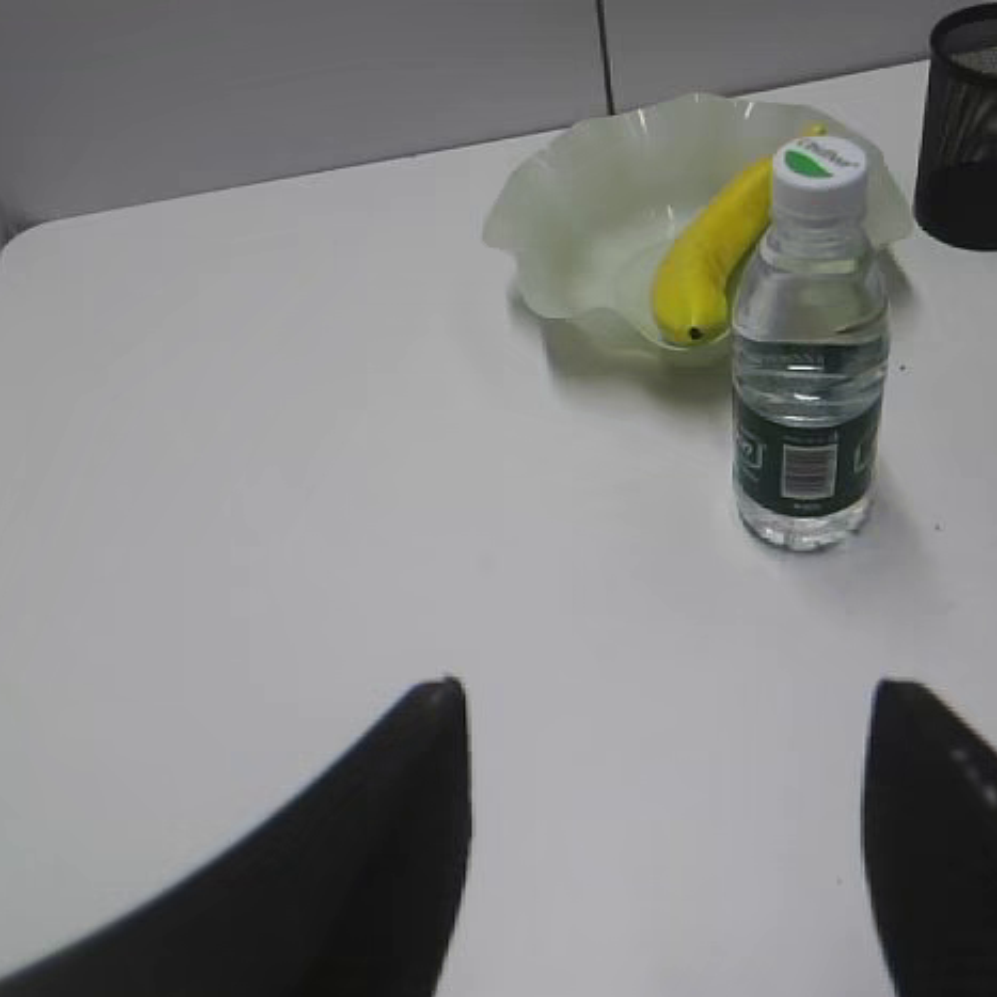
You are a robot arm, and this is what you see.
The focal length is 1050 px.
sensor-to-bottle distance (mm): 353
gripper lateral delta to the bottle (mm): right: 52
